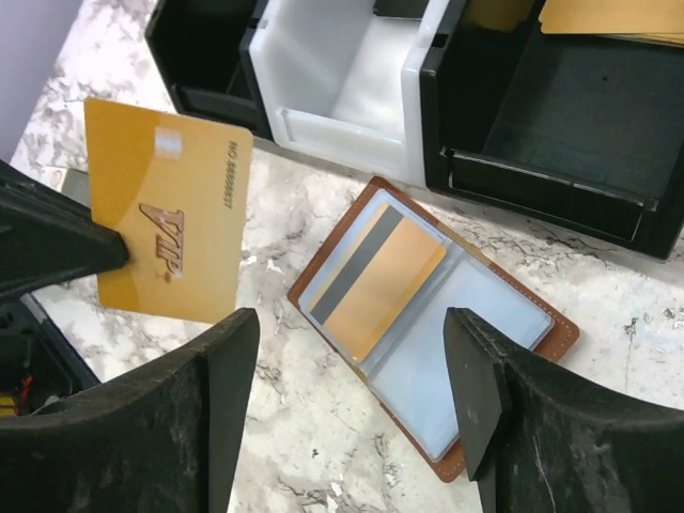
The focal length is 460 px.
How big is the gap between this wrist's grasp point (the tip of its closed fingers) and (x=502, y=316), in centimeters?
11.6

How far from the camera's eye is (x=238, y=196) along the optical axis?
6.59 inches

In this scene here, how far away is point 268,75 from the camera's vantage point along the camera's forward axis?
284 millimetres

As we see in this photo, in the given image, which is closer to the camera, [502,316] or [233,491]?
[502,316]

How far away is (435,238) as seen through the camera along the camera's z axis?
0.26 m

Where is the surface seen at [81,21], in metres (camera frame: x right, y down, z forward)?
(-0.324, -0.293, 0.598)

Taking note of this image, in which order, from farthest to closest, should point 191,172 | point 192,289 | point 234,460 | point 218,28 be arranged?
point 218,28, point 192,289, point 191,172, point 234,460

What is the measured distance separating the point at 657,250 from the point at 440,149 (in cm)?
10.6

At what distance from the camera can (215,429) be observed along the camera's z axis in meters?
0.11

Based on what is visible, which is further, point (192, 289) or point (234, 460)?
point (192, 289)

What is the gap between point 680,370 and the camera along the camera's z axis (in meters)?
0.20

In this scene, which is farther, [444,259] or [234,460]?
[444,259]

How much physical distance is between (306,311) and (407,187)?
103 mm

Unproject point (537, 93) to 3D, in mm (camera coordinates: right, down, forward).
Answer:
(111, -93, 256)

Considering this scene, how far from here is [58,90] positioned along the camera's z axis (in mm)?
593

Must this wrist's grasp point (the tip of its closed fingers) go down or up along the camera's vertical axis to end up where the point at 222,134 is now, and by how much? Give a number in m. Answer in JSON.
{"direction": "up", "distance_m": 0.060}

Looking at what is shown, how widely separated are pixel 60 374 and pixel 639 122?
50.7cm

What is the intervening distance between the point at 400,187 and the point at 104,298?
0.591ft

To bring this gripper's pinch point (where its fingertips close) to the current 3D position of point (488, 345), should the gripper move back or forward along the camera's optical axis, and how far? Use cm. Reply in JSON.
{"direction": "back", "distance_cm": 4.5}

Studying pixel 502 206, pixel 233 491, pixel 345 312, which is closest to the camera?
pixel 502 206

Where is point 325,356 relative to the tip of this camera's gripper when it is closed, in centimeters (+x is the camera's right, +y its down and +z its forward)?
(-1.4, 4.6, 15.3)

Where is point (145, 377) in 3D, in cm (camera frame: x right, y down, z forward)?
(-3.7, 2.3, 9.1)

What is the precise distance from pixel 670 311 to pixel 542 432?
0.595 feet

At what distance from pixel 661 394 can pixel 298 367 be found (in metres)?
0.21

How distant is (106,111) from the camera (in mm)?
153

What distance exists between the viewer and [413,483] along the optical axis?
0.25m

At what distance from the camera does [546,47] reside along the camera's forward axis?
25.7 centimetres
